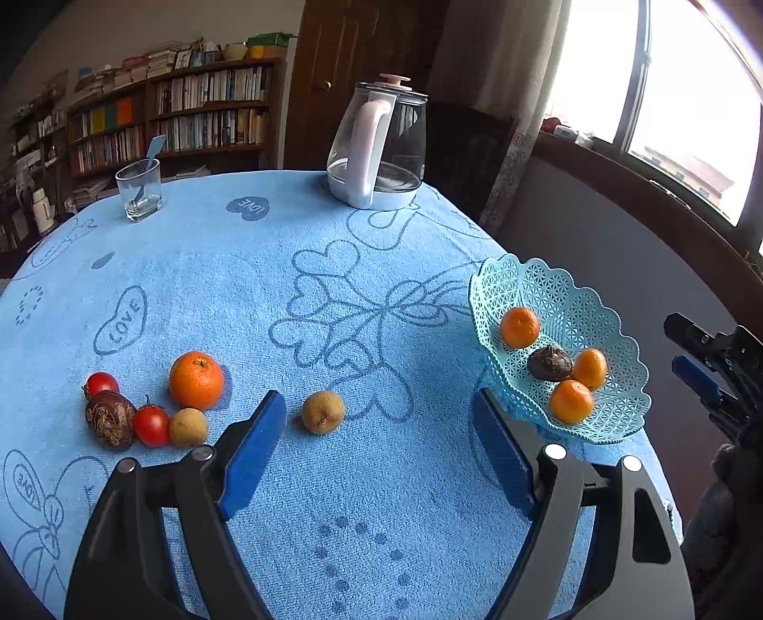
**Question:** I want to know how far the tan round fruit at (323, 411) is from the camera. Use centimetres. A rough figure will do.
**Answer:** 17 cm.

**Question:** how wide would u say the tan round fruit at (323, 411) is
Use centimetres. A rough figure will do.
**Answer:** 3 cm.

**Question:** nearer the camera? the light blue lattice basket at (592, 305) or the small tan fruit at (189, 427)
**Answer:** The small tan fruit.

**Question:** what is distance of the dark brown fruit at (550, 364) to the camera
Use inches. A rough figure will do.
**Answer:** 8 in.

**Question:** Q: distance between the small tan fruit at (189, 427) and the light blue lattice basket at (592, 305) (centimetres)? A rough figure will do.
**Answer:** 39 cm.

